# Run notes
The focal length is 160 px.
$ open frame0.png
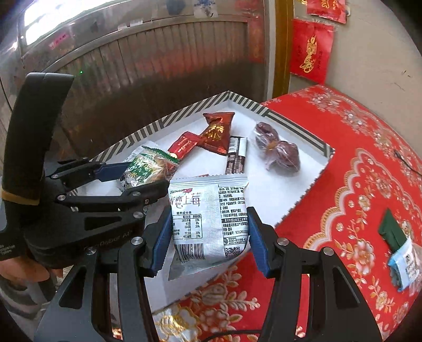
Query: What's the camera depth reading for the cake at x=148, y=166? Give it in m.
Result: 0.165
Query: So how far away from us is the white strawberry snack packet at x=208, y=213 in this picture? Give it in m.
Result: 0.107
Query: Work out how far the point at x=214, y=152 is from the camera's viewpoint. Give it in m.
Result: 0.234
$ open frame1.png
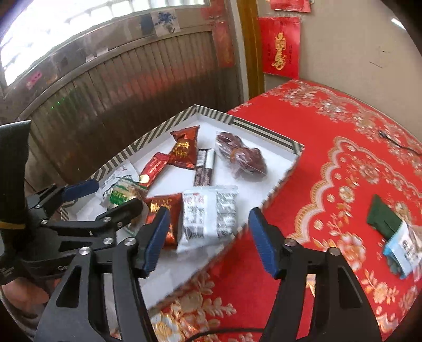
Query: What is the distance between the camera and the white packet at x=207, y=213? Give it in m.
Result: 0.159
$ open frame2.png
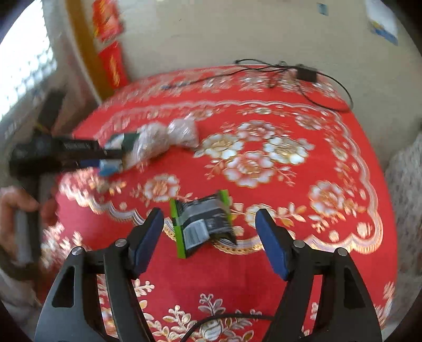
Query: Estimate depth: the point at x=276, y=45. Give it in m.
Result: 0.401
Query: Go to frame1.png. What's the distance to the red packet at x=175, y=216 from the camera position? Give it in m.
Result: 0.170
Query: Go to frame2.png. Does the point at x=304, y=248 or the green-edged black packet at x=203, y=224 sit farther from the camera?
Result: green-edged black packet at x=203, y=224
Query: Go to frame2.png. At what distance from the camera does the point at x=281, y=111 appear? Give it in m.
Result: 0.261
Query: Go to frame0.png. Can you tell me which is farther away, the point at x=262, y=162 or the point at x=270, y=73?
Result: point at x=270, y=73
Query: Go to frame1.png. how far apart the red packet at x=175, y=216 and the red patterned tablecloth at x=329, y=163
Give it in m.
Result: 0.236
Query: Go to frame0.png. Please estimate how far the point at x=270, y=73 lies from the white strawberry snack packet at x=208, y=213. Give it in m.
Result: 0.659
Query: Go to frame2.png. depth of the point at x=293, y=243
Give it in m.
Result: 0.072
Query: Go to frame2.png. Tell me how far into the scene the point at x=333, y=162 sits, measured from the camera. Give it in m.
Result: 0.173
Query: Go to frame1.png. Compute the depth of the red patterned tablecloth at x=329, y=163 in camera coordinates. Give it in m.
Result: 0.202
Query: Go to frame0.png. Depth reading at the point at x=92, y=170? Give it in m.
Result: 0.140
